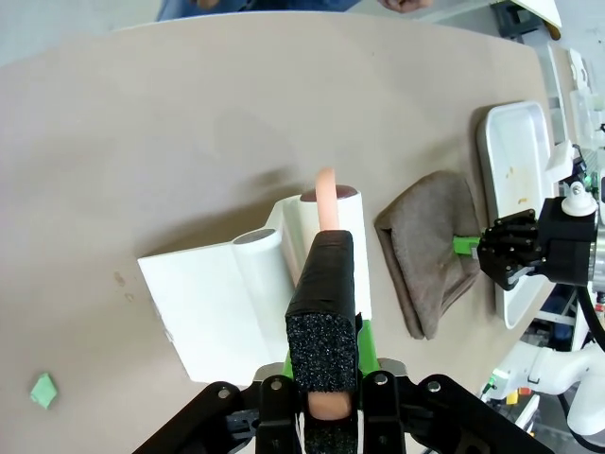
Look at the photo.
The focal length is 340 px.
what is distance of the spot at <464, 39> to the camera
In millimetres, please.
410 mm.
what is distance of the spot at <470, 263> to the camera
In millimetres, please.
408 mm.
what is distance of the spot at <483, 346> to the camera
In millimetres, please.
495 mm.
